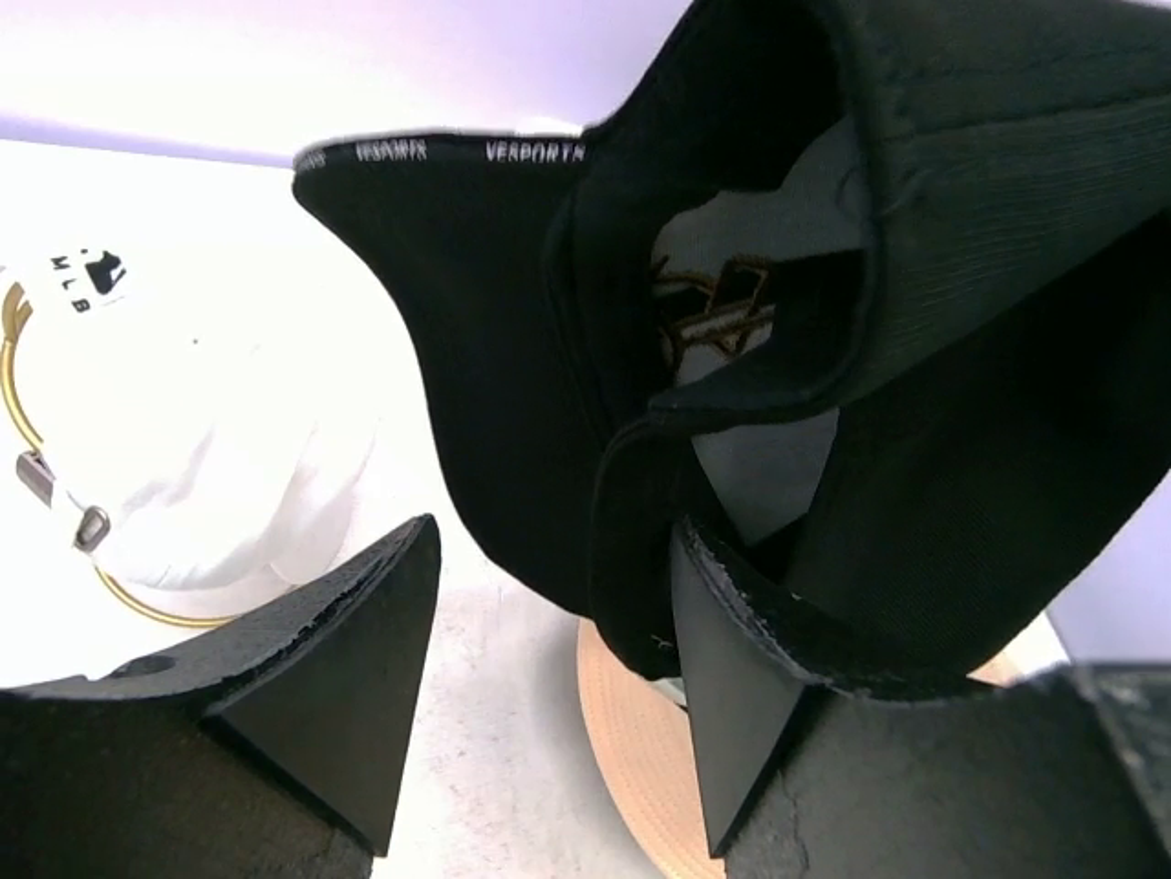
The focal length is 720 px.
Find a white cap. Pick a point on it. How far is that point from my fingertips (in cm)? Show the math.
Where the fingertips would meet: pixel (557, 530), depth ≈ 14.9 cm
White cap: pixel (189, 403), depth ≈ 27.1 cm
Forward = object depth − fingertip depth = 27.1 − 14.9 = 12.2 cm
Right of the fingertips ≈ -14.4 cm
Down from the fingertips ≈ -3.4 cm
Distance = √(forward² + right² + down²) = √(12.2² + (-14.4)² + (-3.4)²) = 19.2 cm
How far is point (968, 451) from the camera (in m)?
0.154
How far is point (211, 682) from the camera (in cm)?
6.5
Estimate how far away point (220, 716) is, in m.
0.060
